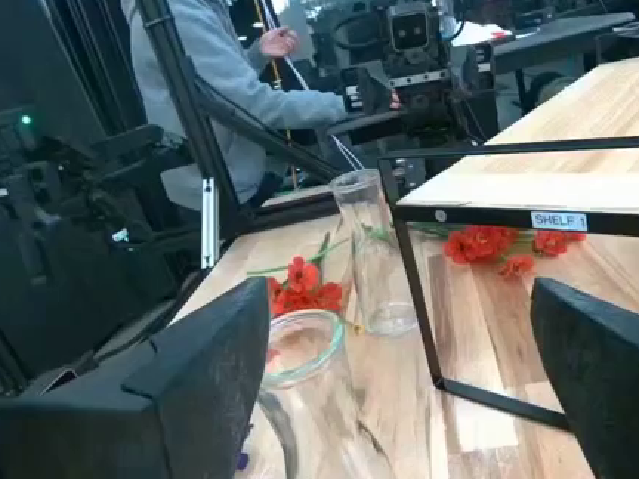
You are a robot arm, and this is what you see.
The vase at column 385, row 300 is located 35.1 centimeters from the end effector's fingertips.
